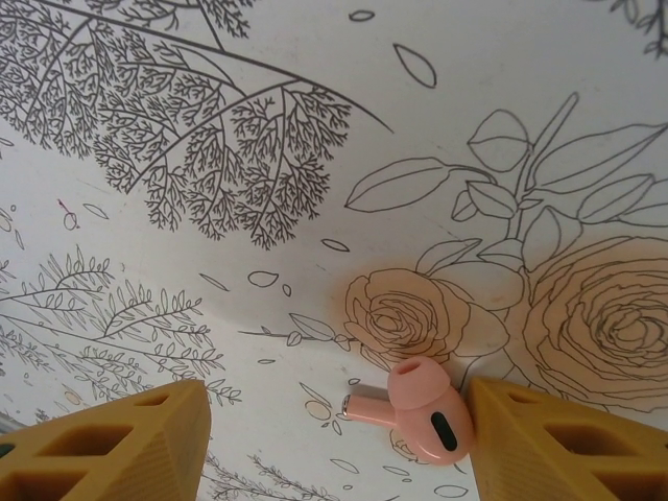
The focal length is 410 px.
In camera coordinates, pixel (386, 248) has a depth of 82 millimeters.
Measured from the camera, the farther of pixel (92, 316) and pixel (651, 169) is pixel (92, 316).
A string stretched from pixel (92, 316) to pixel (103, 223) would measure 42 millimeters.
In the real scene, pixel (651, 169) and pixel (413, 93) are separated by 37 millimeters, point to point.
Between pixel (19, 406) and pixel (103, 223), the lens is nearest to pixel (103, 223).
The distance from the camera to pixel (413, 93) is 66 millimeters.
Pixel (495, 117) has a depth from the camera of 64 millimeters.
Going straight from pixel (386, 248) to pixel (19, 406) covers 210 millimeters.
